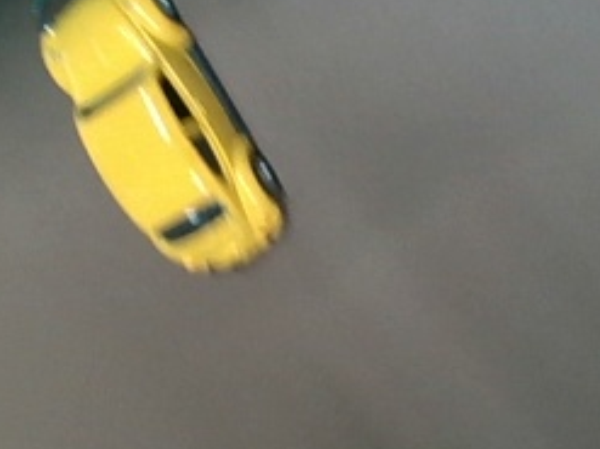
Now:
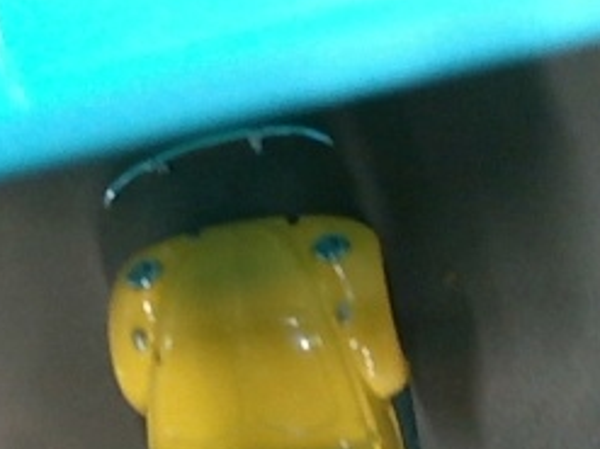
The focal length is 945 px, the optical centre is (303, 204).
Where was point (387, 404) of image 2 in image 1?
[172, 48]
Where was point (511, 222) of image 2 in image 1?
out of view
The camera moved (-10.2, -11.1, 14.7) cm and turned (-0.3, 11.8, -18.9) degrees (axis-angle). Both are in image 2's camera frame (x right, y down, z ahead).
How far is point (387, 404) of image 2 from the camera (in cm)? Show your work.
In image 1: (172, 48)
Lens distortion: small
Corrected for the turn = (172, 48) rotated by (0.3, -11.8, 18.9) degrees = (31, -33)
Parallax in y = -33 − 404 = -437 px
Pixels from centre = -33 − 204 = -237 px
Depth = (focal length × move down − pixels from centre × move ahead) ÷ parallax = (945 × (-11.1) − (-237) × 14.7) ÷ (-437) = (-10489.5 − (-3483.9)) ÷ (-437) = -7005.6 ÷ (-437) = 16.0 cm
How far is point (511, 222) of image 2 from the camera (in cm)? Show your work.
In image 1: out of view, so can't triangulate
Depth by eye ≈ 16.7 cm
